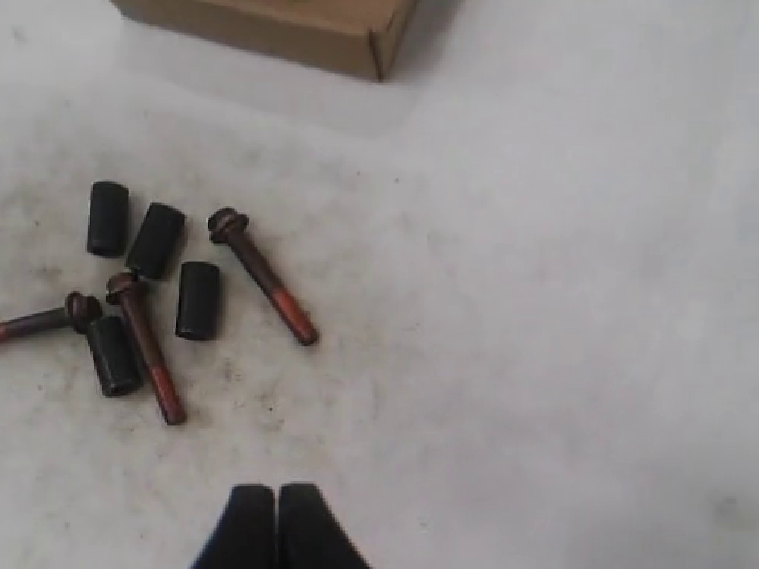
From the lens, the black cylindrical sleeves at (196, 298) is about 13.0 inches away.
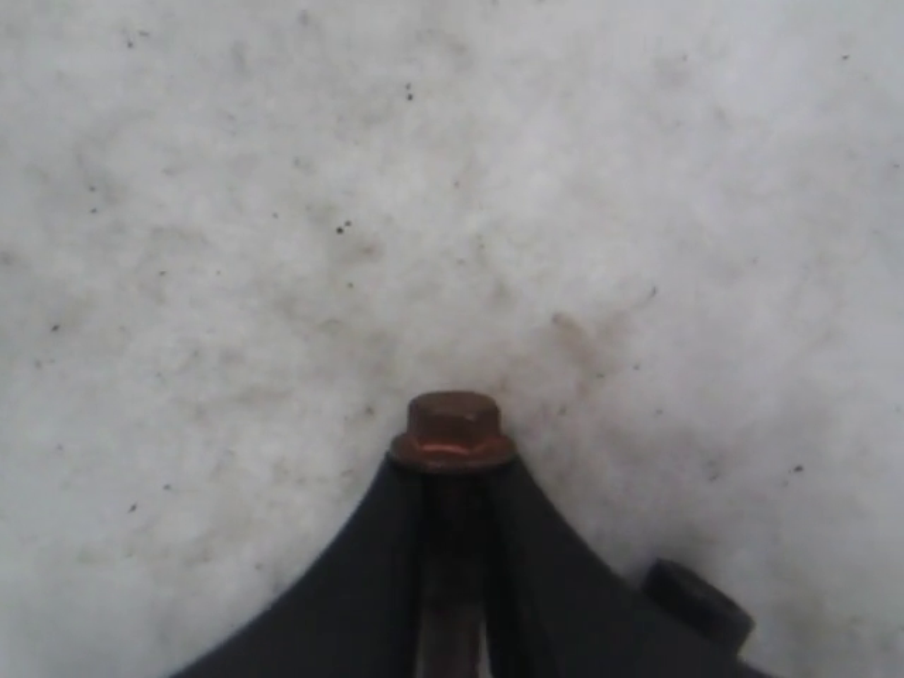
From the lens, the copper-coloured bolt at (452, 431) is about 4.3 inches away.
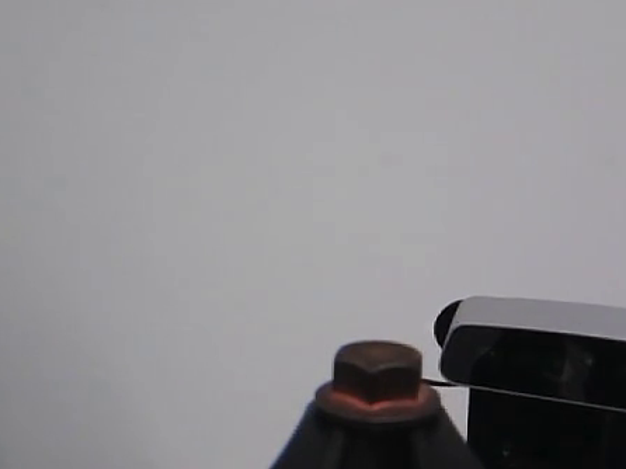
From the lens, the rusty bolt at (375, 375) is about 4.2 inches away.
